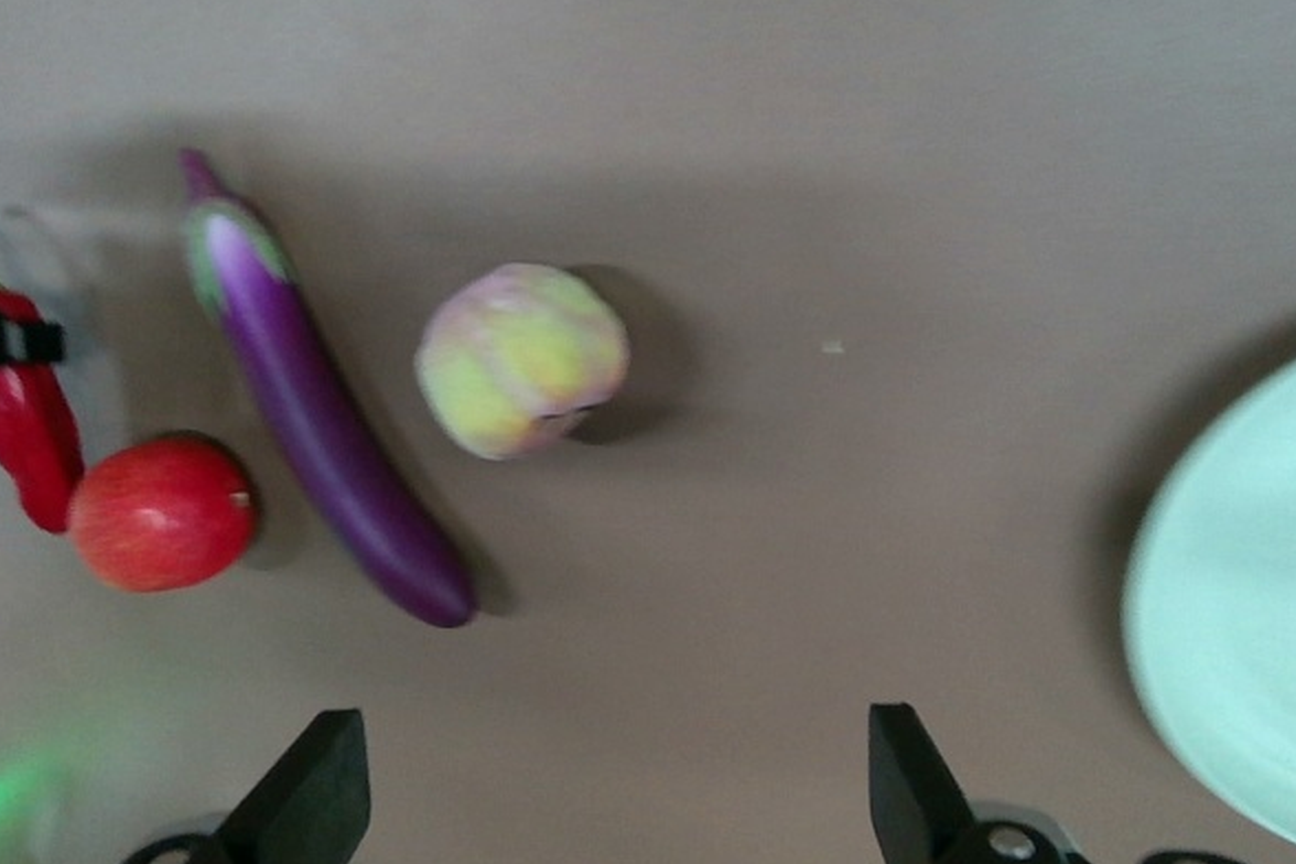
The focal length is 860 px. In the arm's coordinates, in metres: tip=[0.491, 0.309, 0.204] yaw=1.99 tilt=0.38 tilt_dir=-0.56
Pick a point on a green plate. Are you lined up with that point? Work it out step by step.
Green plate: pixel (1250, 591)
Spot straight below the gripper: (799, 408)
Gap right in the image ≈ 0.170 m
Gap up in the image ≈ -0.054 m
Image right, in the arm's axes = (cos(yaw), sin(yaw)) = (cos(1.99), sin(1.99)) = (-0.407, 0.913)
Image up, in the arm's axes = (-sin(yaw), cos(yaw)) = (-0.913, -0.407)
Move = gap right × image right + gap up × image up = 0.170 × (-0.407, 0.913) + (-0.054) × (-0.913, -0.407) = (-0.020, 0.177) m
New position = tip + move = (0.491, 0.309) + (-0.020, 0.177) = (0.471, 0.486) m
Length of the move = √((-0.020)² + 0.177²) = 0.178 m
Lined up (within 0.02 m)? 0.178 ≥ 0.02, so no
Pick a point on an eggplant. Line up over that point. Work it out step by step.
Eggplant: pixel (241, 272)
Spot straight below the gripper: (799, 408)
Gap right in the image ≈ -0.235 m
Gap up in the image ≈ 0.052 m
Image right, in the arm's axes = (cos(yaw), sin(yaw)) = (cos(1.99), sin(1.99)) = (-0.407, 0.913)
Image up, in the arm's axes = (-sin(yaw), cos(yaw)) = (-0.913, -0.407)
Move = gap right × image right + gap up × image up = -0.235 × (-0.407, 0.913) + 0.052 × (-0.913, -0.407) = (0.048, -0.236) m
New position = tip + move = (0.491, 0.309) + (0.048, -0.236) = (0.539, 0.073) m
Length of the move = √(0.048² + (-0.236)²) = 0.241 m
Lined up before moving (within 0.02 m)? 0.241 ≥ 0.02, so no
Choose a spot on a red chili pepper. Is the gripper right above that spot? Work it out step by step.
Red chili pepper: pixel (16, 404)
Spot straight below the gripper: (799, 408)
Gap right in the image ≈ -0.367 m
Gap up in the image ≈ -0.014 m
Image right, in the arm's axes = (cos(yaw), sin(yaw)) = (cos(1.99), sin(1.99)) = (-0.407, 0.913)
Image up, in the arm's axes = (-sin(yaw), cos(yaw)) = (-0.913, -0.407)
Move = gap right × image right + gap up × image up = -0.367 × (-0.407, 0.913) + (-0.014) × (-0.913, -0.407) = (0.162, -0.329) m
New position = tip + move = (0.491, 0.309) + (0.162, -0.329) = (0.653, -0.020) m
Length of the move = √(0.162² + (-0.329)²) = 0.367 m
Lined up (within 0.02 m)? 0.367 ≥ 0.02, so no
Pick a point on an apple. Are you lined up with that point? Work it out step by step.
Apple: pixel (164, 514)
Spot straight below the gripper: (799, 408)
Gap right in the image ≈ -0.285 m
Gap up in the image ≈ -0.059 m
Image right, in the arm's axes = (cos(yaw), sin(yaw)) = (cos(1.99), sin(1.99)) = (-0.407, 0.913)
Image up, in the arm's axes = (-sin(yaw), cos(yaw)) = (-0.913, -0.407)
Move = gap right × image right + gap up × image up = -0.285 × (-0.407, 0.913) + (-0.059) × (-0.913, -0.407) = (0.170, -0.236) m
New position = tip + move = (0.491, 0.309) + (0.170, -0.236) = (0.661, 0.073) m
Length of the move = √(0.170² + (-0.236)²) = 0.291 m
Lined up (within 0.02 m)? 0.291 ≥ 0.02, so no
